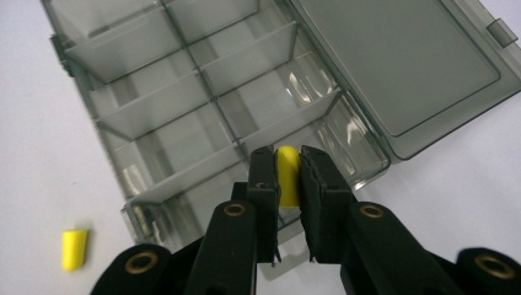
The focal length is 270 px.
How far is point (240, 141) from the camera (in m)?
0.141
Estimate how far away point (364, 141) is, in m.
0.179
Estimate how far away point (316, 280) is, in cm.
16.4
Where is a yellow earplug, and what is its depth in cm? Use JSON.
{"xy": [75, 236], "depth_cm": 16.1}
